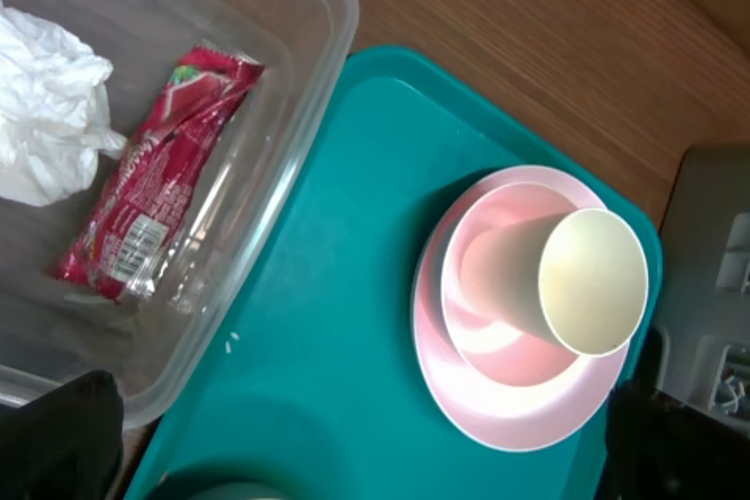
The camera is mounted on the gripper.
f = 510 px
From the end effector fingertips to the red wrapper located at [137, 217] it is 18.6 centimeters.
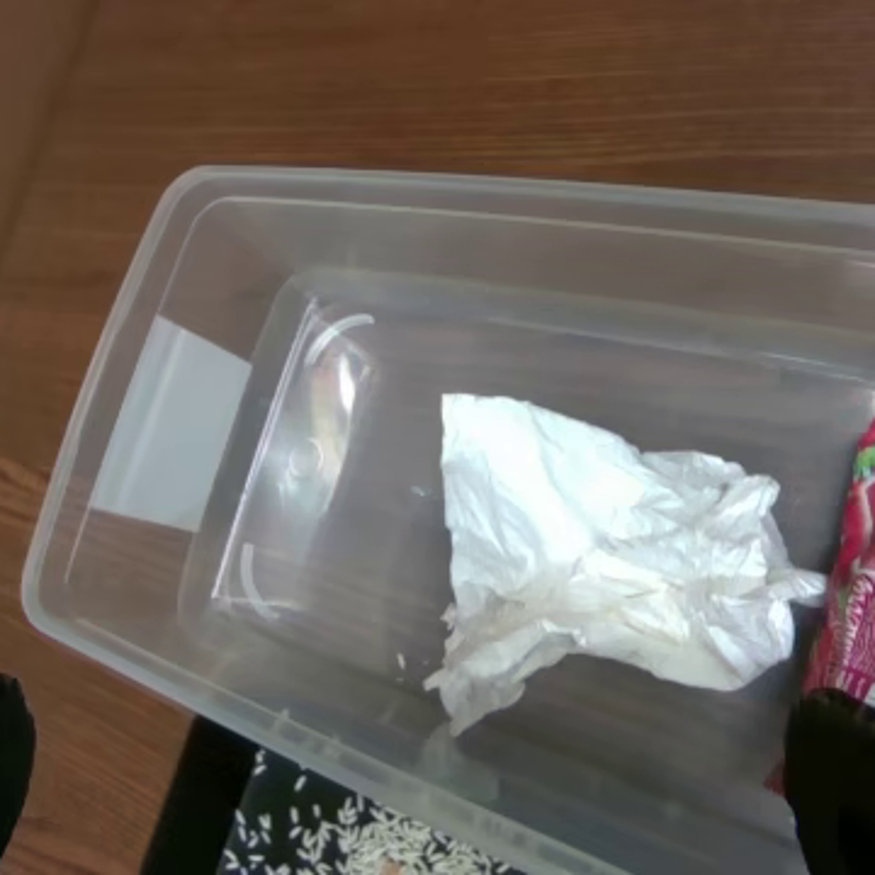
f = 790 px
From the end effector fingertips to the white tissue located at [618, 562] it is 19.0 centimeters.
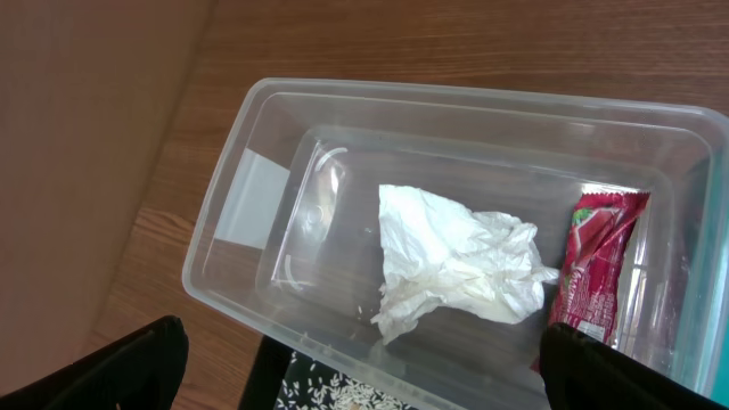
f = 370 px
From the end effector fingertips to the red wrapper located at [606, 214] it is 23.2 centimeters.
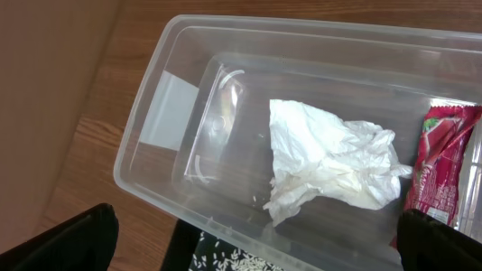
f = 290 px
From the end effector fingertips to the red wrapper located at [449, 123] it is 23.1 centimeters.
